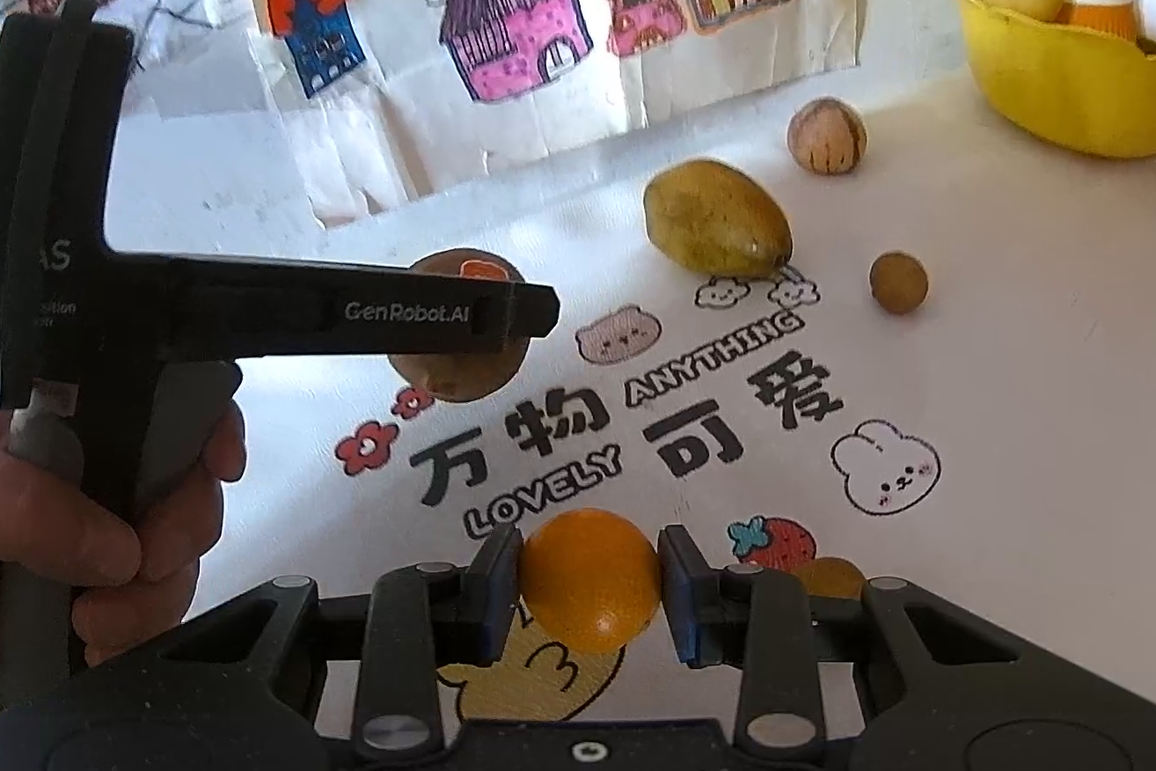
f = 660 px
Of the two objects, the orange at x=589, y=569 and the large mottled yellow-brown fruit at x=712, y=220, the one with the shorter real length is the orange.
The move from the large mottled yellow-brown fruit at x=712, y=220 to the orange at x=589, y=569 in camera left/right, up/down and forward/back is 0.054 m to the left, 0.108 m down and 0.155 m back.
